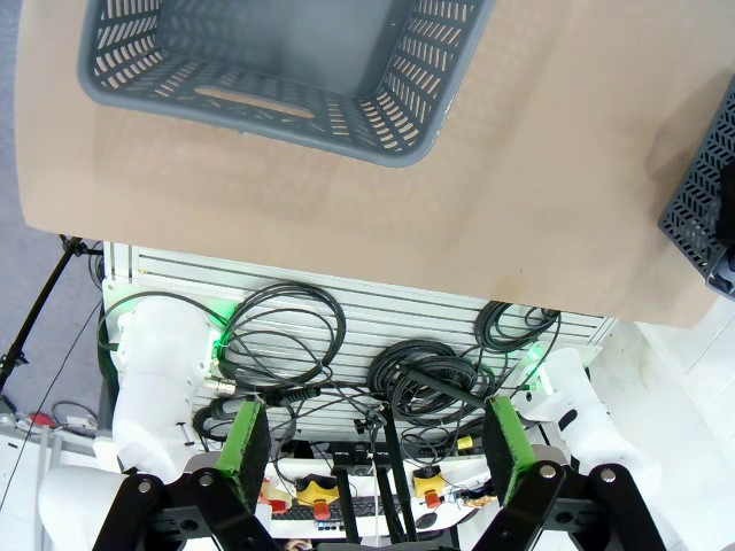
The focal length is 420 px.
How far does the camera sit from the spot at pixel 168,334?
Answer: 22.0 inches.
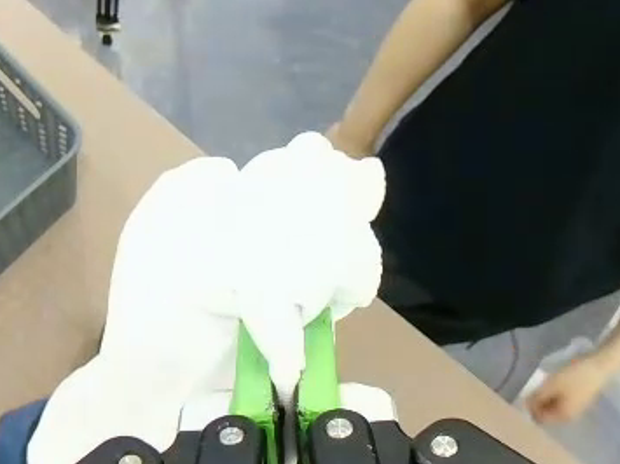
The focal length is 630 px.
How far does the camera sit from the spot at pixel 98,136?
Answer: 25.5 inches.
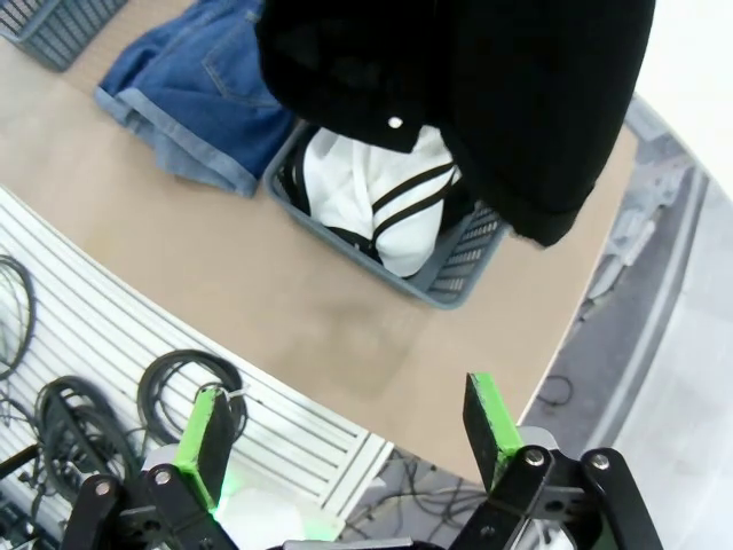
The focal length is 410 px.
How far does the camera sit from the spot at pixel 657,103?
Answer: 22.7 inches.
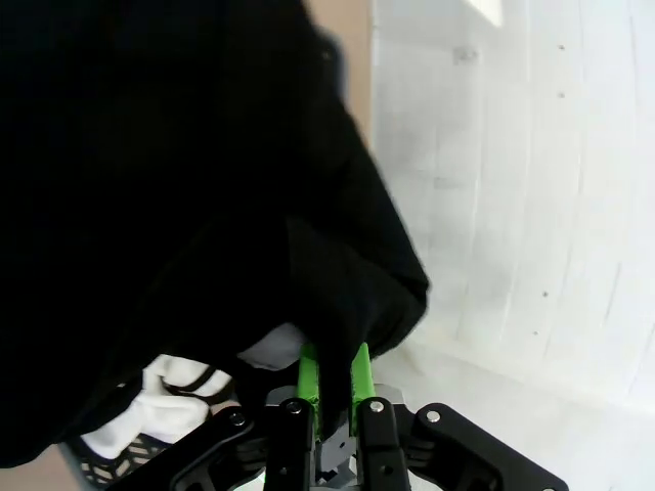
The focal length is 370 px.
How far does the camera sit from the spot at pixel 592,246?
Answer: 41.0 inches.
